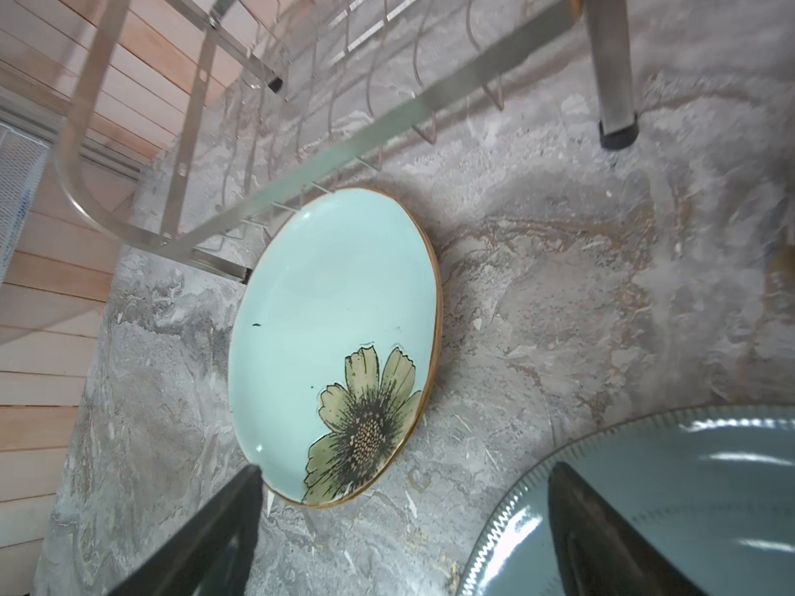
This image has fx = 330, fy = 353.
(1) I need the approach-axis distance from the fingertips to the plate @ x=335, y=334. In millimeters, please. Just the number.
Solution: 146
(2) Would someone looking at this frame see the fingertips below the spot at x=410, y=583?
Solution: no
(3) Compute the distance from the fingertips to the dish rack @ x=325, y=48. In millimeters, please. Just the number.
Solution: 405
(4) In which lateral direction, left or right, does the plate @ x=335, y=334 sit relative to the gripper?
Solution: left
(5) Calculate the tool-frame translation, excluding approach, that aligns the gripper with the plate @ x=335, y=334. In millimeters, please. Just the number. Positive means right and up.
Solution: -55, -47
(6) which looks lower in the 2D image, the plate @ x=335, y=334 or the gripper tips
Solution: the gripper tips
